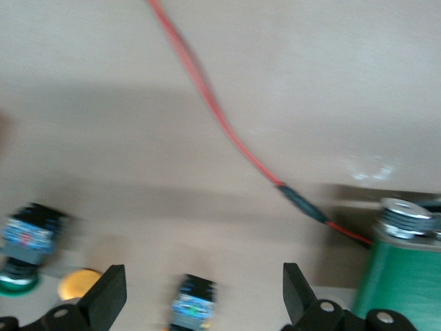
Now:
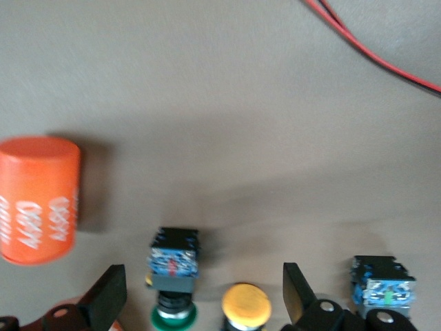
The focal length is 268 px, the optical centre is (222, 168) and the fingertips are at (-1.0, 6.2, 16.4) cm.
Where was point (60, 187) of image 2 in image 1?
out of view
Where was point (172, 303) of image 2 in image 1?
[17, 269]
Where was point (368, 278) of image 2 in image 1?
[185, 293]
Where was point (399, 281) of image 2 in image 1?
[205, 300]
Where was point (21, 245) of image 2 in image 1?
out of view
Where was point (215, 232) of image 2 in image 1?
[80, 221]
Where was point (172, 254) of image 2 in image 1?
[28, 228]
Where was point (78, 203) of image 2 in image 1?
out of view
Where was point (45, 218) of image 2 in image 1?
out of view
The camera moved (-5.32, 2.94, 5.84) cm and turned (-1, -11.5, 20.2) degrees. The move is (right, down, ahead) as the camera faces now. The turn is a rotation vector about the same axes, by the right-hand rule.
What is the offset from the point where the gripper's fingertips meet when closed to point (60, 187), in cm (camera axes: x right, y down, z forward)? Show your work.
Match in image 1: out of view, so can't triangulate
Estimated depth ≈ 17.7 cm
Right of the camera = (x - centre x) × depth / focal length = (60 - 222) × 17.7 / 268 = -10.7 cm
Down from the camera = (y - centre y) × depth / focal length = (187 - 168) × 17.7 / 268 = 1.3 cm
Offset = (right, down, depth) - fingertips = (-10.7, 1.3, 17.7) - (-1.0, 6.2, 16.4) = (-9.7, -4.9, 1.3) cm
Between the fingers? no
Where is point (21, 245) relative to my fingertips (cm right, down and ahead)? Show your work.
Match in image 1: out of view, so can't triangulate
Estimated depth ≈ 17.8 cm
Right of the camera ≈ -13.6 cm
Down from the camera ≈ 5.2 cm
Offset = (right, down, depth) - fingertips = (-13.6, 5.2, 17.8) - (-1.0, 6.2, 16.4) = (-12.6, -1.0, 1.4) cm
Between the fingers? no
